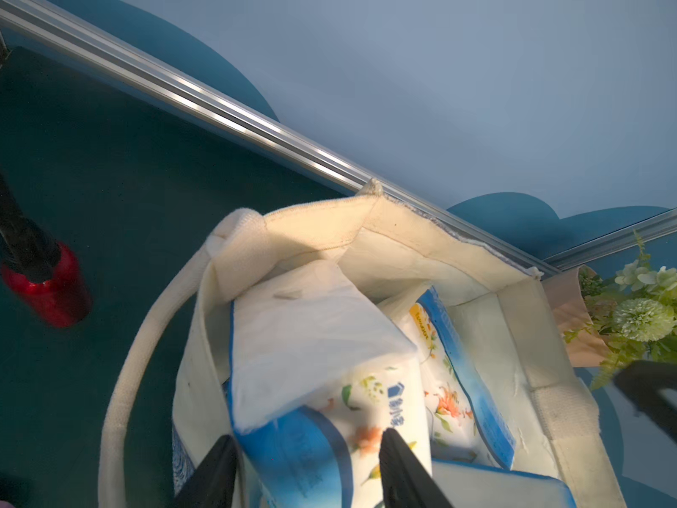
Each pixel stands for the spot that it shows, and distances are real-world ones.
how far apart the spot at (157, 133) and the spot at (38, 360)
Approximately 11.6 in.
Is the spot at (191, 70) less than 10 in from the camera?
No.
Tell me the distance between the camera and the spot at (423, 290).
Approximately 8.4 in.
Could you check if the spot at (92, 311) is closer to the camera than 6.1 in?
No.
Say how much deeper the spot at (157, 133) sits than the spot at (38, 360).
Approximately 5.8 in.
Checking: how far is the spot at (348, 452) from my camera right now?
Approximately 3.4 in.
